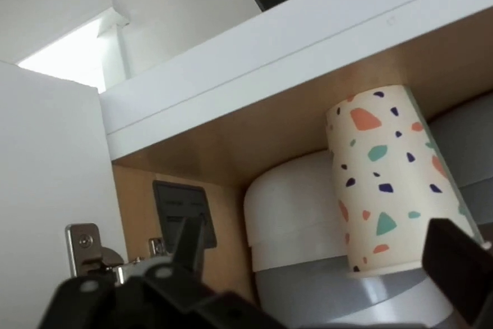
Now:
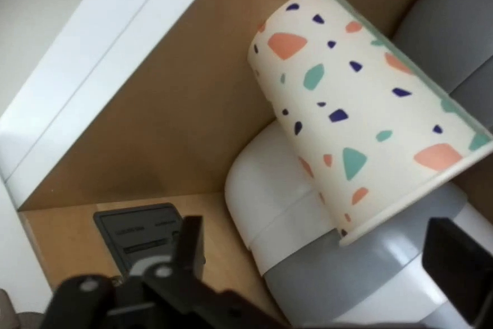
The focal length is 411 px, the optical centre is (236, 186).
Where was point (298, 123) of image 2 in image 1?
[352, 179]
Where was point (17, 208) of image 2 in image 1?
[111, 160]
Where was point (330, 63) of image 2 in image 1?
[393, 147]
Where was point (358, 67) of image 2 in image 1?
[412, 158]
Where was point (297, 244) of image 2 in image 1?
[298, 258]
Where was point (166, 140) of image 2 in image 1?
[235, 145]
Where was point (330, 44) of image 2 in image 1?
[397, 134]
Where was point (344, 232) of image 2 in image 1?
[356, 268]
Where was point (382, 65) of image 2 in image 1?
[428, 163]
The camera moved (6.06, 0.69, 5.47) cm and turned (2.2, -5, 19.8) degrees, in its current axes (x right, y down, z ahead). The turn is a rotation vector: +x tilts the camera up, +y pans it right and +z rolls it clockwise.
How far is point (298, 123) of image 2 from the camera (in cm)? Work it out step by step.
Same point in image 1: (352, 179)
Lens distortion: small
Without the rotation = (352, 179) rotated by (-2.2, 5, -19.8) degrees = (384, 148)
Shift in x = 384 - 298 = 86 px
Pixels from centre = 384 - 236 = 148 px
Depth = (focal length * move right - pixels from centre * move ahead) / shift = (411 * 6.06 - 148 * 5.47) / 86 = (2490.66 - 809.56) / 86 = 1681.1 / 86 = 19.5 cm
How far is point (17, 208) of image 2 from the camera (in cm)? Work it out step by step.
Same point in image 1: (111, 160)
Lens distortion: small
Without the rotation = (111, 160) rotated by (-2.2, 5, -19.8) degrees = (150, 213)
Shift in x = 150 - 17 = 133 px
Pixels from centre = 150 - 236 = -86 px
Depth = (focal length * move right - pixels from centre * move ahead) / shift = (411 * 6.06 - (-86) * 5.47) / 133 = (2490.66 - (-470.42)) / 133 = 2961.08 / 133 = 22.3 cm
